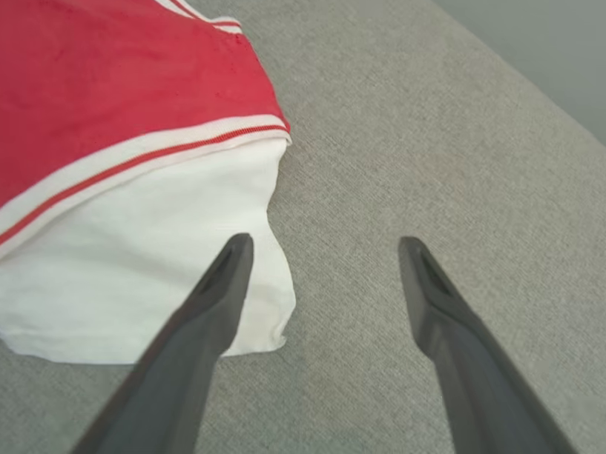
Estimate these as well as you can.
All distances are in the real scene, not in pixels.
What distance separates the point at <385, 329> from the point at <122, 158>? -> About 16.1 centimetres
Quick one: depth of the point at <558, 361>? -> About 22.6 centimetres
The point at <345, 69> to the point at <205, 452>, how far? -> About 24.3 centimetres
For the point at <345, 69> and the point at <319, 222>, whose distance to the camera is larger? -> The point at <345, 69>
